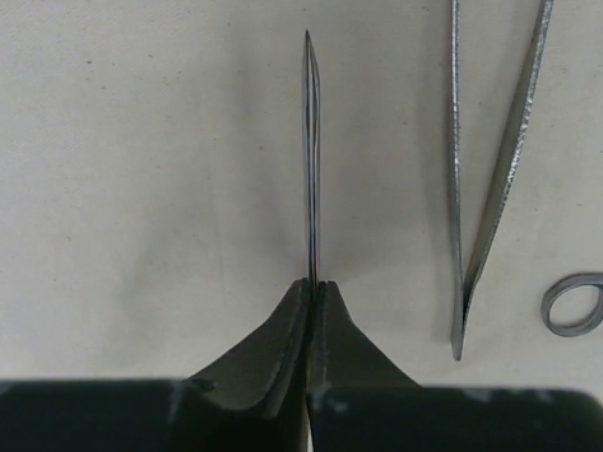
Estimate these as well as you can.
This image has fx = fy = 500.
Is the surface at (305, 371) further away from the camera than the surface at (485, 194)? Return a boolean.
False
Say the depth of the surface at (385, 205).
5.4 inches.
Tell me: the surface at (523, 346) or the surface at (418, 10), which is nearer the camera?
The surface at (418, 10).
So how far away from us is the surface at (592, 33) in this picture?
4.2 inches.
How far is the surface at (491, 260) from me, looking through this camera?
5.8 inches.
